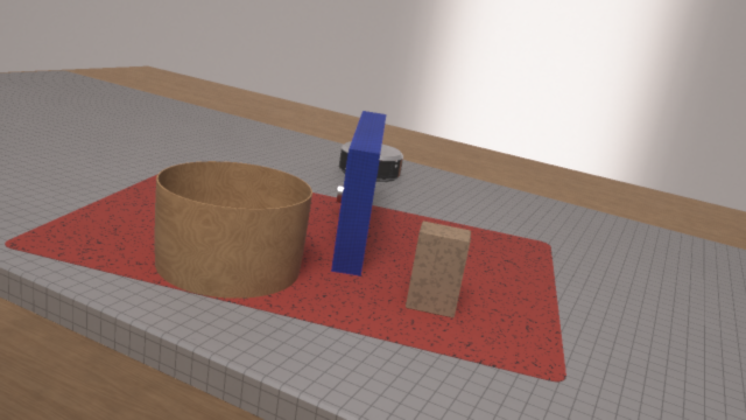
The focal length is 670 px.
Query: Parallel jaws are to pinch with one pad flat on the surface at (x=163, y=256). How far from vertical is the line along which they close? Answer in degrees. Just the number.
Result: 87
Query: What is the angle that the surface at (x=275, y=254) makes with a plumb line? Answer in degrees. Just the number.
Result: 2
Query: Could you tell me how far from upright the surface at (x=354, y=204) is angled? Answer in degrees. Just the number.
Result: 0
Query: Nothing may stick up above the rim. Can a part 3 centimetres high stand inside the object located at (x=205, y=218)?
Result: yes
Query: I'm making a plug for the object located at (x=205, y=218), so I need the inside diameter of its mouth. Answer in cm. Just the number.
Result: 12
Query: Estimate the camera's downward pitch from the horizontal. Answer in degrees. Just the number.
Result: 18
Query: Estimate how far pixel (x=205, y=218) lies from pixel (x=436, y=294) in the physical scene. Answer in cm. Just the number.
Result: 19
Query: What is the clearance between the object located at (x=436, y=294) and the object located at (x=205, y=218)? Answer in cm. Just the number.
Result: 9
